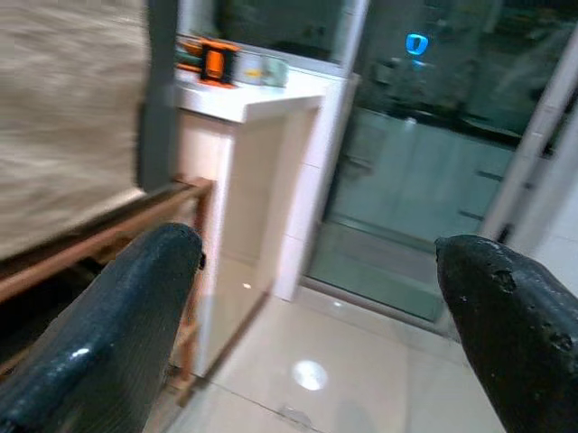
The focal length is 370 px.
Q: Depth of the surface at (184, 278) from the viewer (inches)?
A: Somewhere near 3.6 in.
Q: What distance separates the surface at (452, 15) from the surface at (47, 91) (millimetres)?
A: 1049 mm
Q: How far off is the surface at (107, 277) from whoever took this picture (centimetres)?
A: It's roughly 6.8 cm from the lens.
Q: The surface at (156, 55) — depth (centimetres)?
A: 47.8 cm or so.
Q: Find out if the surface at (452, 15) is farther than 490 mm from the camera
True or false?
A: True
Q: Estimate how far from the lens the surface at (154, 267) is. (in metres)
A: Close to 0.074 m.
